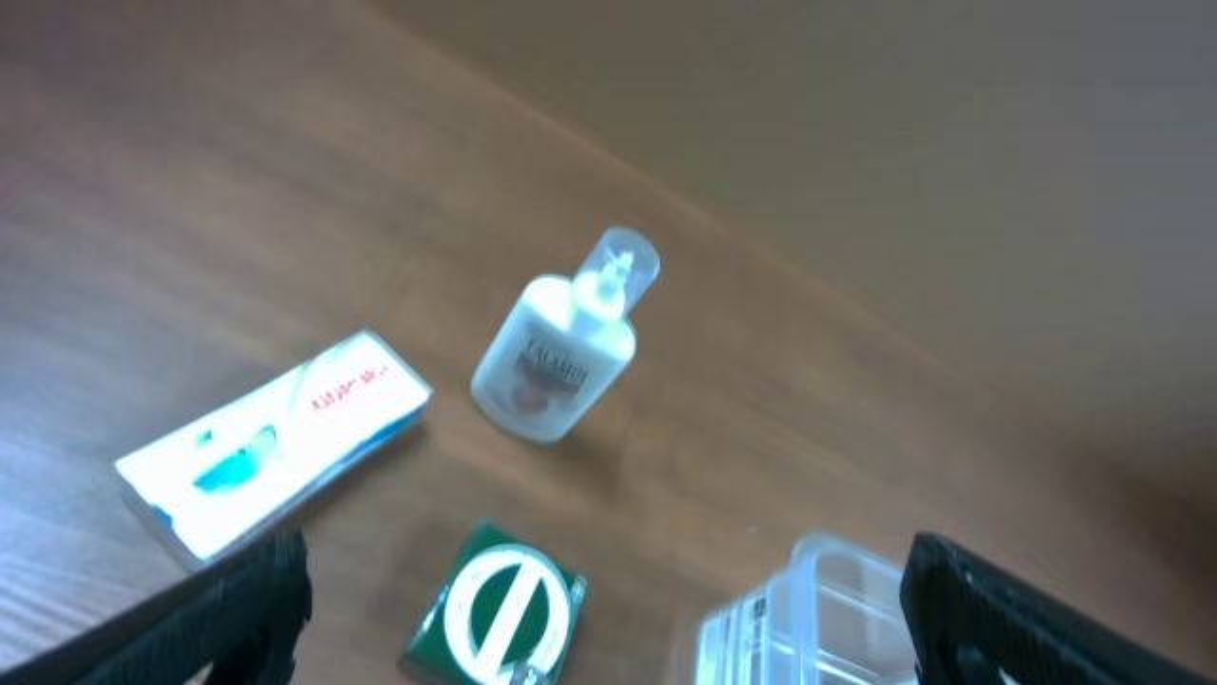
[request] Estimate the bottle located at 560,352's real width, not how big it looks in the image.
[reply] Approx. 6cm
[request] what depth is the bottle located at 560,352 at
[reply] Approx. 30cm
